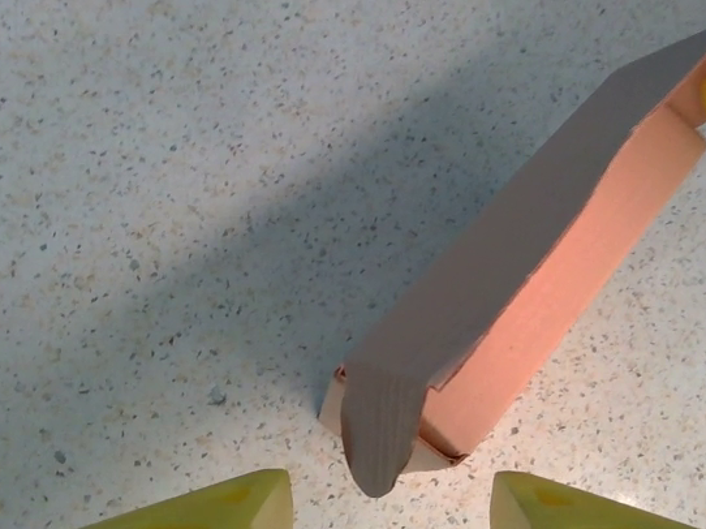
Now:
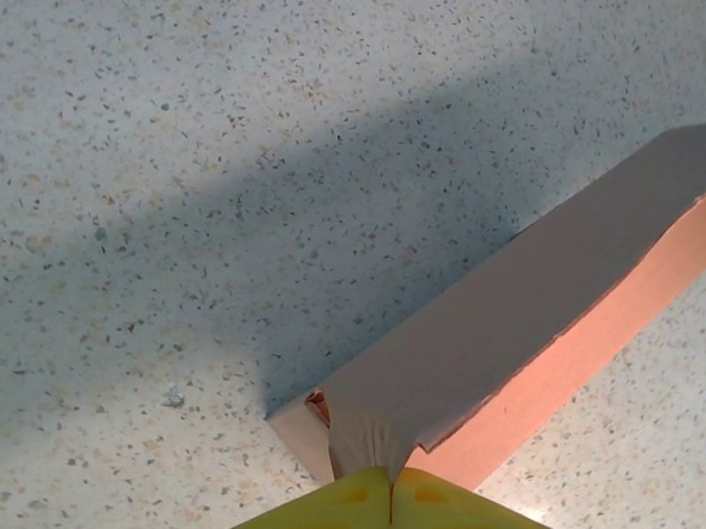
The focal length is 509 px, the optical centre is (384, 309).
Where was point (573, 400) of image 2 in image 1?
[594, 350]
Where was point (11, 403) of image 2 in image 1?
[80, 419]
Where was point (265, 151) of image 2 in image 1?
[265, 170]
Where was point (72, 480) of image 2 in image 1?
[140, 479]
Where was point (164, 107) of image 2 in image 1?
[172, 148]
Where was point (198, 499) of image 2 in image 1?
hidden
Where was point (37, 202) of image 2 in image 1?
[78, 247]
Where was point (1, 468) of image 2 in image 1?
[80, 475]
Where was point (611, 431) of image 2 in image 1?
[638, 375]
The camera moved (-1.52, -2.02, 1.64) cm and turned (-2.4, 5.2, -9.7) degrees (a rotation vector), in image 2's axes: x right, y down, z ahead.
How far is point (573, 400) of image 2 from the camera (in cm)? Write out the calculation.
Same point in image 1: (594, 350)
Lens distortion: small
Without the rotation = (594, 350) rotated by (2.4, -5.2, 9.7) degrees = (534, 357)
Disparity in y = 357 - 400 = -43 px
Pixels from centre = 357 - 309 = 48 px
Depth = (focal length * move down - pixels from centre * move ahead) / disparity = (509 * (-2.02) - 48 * 1.64) / (-43) = (-1028.18 - 78.72) / (-43) = -1106.9 / (-43) = 25.7 cm
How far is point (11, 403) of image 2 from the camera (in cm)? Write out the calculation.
Same point in image 1: (80, 419)
Lens distortion: small
Without the rotation = (80, 419) rotated by (2.4, -5.2, 9.7) degrees = (2, 344)
Disparity in y = 344 - 403 = -59 px
Pixels from centre = 344 - 309 = 35 px
Depth = (focal length * move down - pixels from centre * move ahead) / disparity = (509 * (-2.02) - 35 * 1.64) / (-59) = (-1028.18 - 57.4) / (-59) = -1085.58 / (-59) = 18.4 cm
